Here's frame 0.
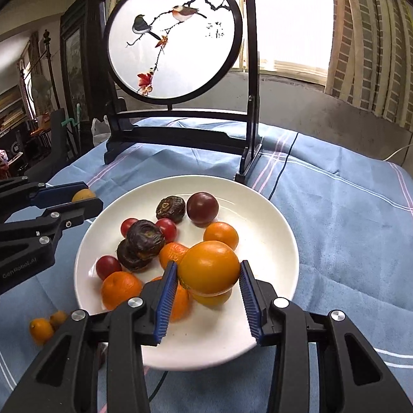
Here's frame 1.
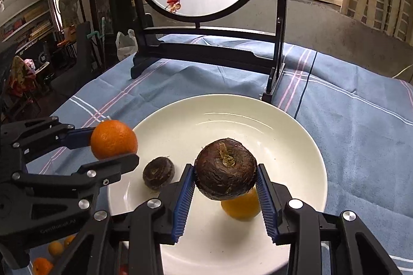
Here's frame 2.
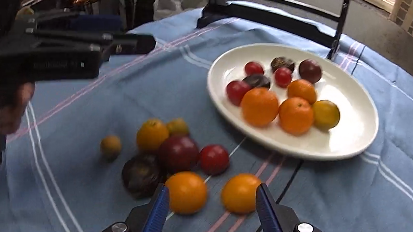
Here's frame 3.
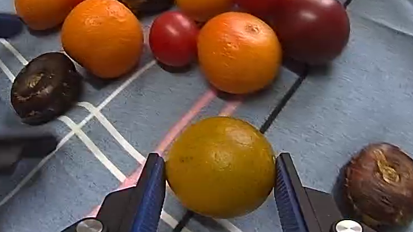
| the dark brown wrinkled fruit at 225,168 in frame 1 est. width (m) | 0.038 |
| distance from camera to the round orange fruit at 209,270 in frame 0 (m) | 0.107 |
